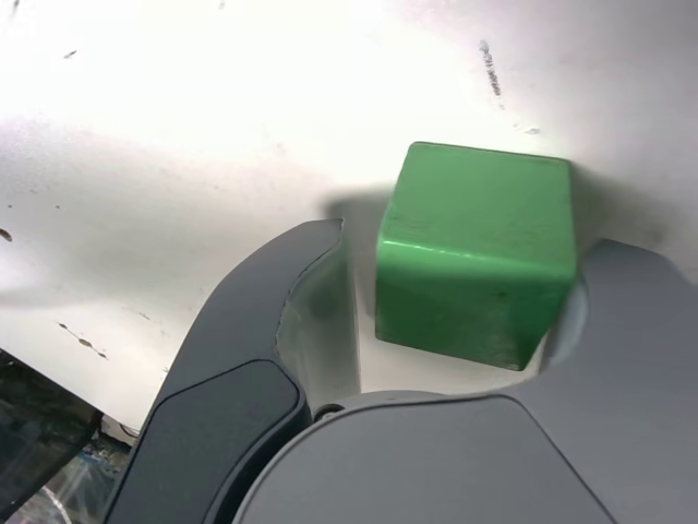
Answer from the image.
Is the spot at (215, 471) in excess of 1 inch from the lens? Answer in JSON.
Answer: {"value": true}
distance camera the spot at (26, 21)
In inches, please. Answer in JSON.
Answer: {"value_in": 4.9}
I wonder if the spot at (622, 338) is further away from the camera than the spot at (580, 188). Answer in JSON.
Answer: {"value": false}
closer one? the spot at (442, 373) / the spot at (156, 173)
Answer in JSON.
Answer: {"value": "spot at (156, 173)"}
Depth reading at the spot at (236, 43), in inches? Answer in JSON.
Answer: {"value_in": 4.3}
distance from the spot at (26, 21) to the spot at (215, 471), in inches? Answer in JSON.
Answer: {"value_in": 5.5}
What's the length of the vector from the spot at (622, 338) to the spot at (442, 373), in inches? Answer in JSON.
Answer: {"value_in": 5.2}
